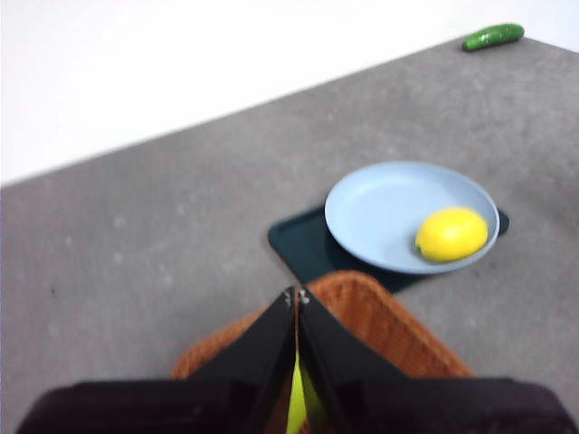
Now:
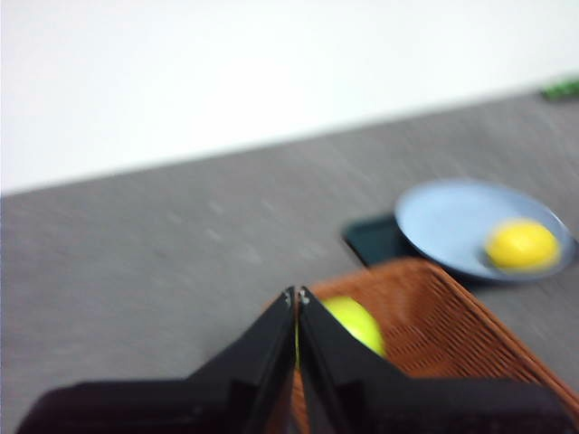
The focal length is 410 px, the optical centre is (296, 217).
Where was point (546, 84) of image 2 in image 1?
[469, 34]
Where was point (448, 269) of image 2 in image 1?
[379, 266]
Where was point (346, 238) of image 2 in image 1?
[270, 240]
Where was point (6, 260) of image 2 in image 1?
out of view
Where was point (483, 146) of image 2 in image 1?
[407, 111]
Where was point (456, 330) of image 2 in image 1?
[390, 347]
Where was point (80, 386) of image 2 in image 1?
on the gripper
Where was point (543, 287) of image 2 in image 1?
[474, 273]
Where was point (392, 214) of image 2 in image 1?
[318, 205]
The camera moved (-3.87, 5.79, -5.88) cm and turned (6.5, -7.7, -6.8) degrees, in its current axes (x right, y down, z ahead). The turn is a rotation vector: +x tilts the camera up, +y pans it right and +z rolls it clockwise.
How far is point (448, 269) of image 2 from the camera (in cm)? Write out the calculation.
In image 1: (379, 266)
Lens distortion: small
With the camera's turn undone = (379, 266) rotated by (-6.5, 7.7, 6.8) degrees = (431, 330)
Shift in y = 330 - 269 = 61 px
Pixels from centre = 330 - 217 = 113 px
Depth = (focal length * move down - pixels from centre * move ahead) / shift = (410 * 5.79 - 113 * (-5.88)) / 61 = (2373.9 - (-664.44)) / 61 = 3038.34 / 61 = 49.8 cm
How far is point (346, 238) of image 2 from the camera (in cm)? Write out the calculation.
In image 1: (270, 240)
Lens distortion: small
With the camera's turn undone = (270, 240) rotated by (-6.5, 7.7, 6.8) degrees = (320, 287)
Shift in y = 287 - 238 = 49 px
Pixels from centre = 287 - 217 = 70 px
Depth = (focal length * move down - pixels from centre * move ahead) / shift = (410 * 5.79 - 70 * (-5.88)) / 49 = (2373.9 - (-411.6)) / 49 = 2785.5 / 49 = 56.8 cm
